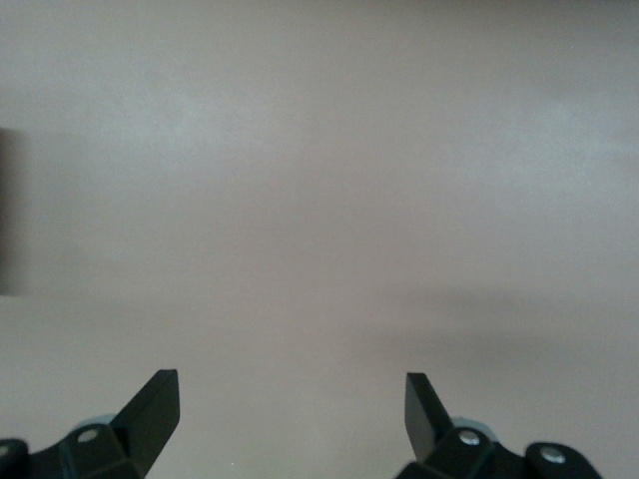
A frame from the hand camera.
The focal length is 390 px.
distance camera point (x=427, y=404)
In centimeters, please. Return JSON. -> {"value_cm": 12.2}
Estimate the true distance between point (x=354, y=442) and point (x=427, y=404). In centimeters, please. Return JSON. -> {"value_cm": 56.2}
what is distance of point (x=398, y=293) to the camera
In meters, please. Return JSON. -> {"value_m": 0.583}
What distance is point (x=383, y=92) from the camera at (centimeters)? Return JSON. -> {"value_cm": 54.7}
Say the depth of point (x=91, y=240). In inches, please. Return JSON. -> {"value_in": 22.8}
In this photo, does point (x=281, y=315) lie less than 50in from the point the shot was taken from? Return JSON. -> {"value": true}
